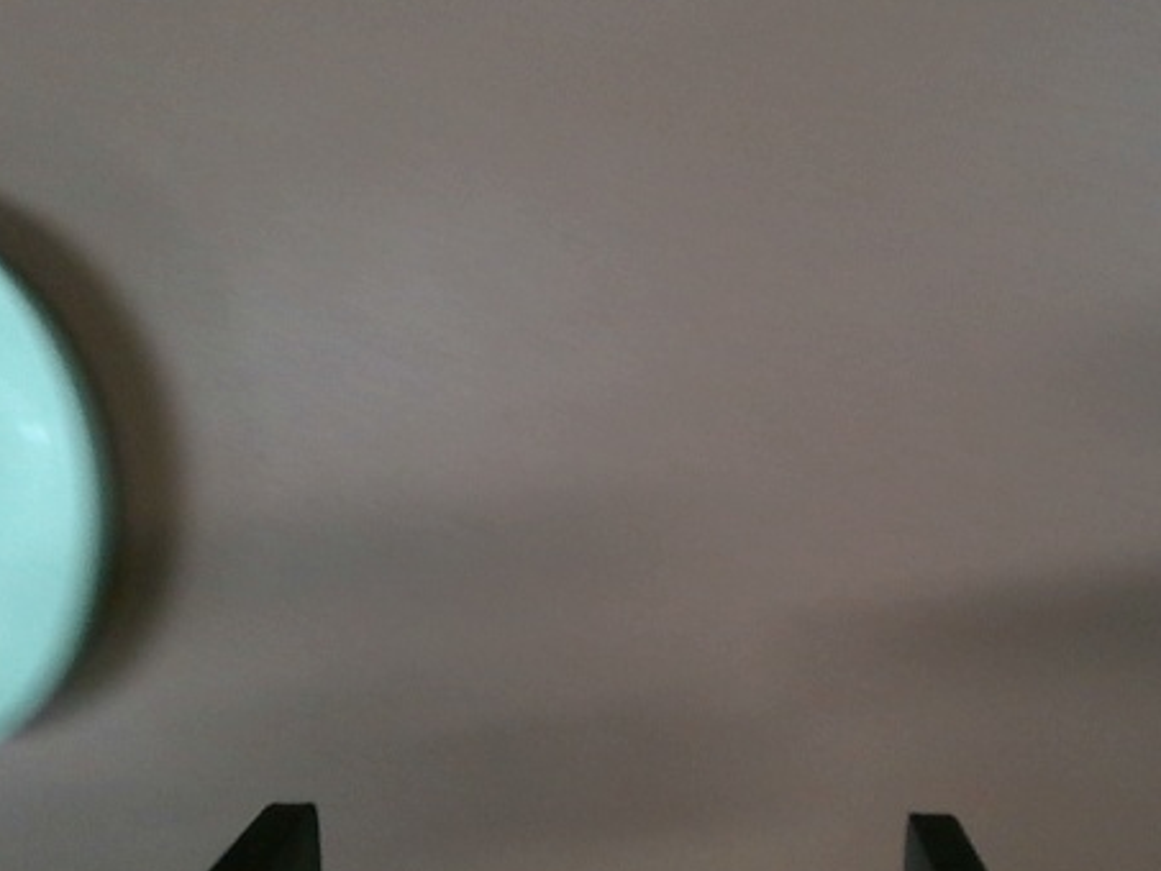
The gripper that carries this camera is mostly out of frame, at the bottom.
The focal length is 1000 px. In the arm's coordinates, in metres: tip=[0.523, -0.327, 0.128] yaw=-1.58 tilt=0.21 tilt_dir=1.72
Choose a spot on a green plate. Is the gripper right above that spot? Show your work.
Green plate: at (3, 552)
Spot straight below the gripper: (735, 641)
Offset right in the picture ~ -0.249 m
Offset up in the picture ~ 0.023 m
Picture right, in the arm's axes = (cos(yaw), sin(yaw)) = (cos(-1.58), sin(-1.58)) = (-0.009, -1.000)
Picture up, in the arm's axes = (-sin(yaw), cos(yaw)) = (1.000, -0.009)
Move = offset right * picture right + offset up * picture up = -0.249 * (-0.009, -1.000) + 0.023 * (1.000, -0.009) = (0.025, 0.249) m
Goal = tip + move = (0.523, -0.327) + (0.025, 0.249) = (0.548, -0.078) m
Distance to move = sqrt(0.025**2 + 0.249**2) = 0.250 m
Lined up (within 0.02 m)? 0.250 >= 0.02, so no
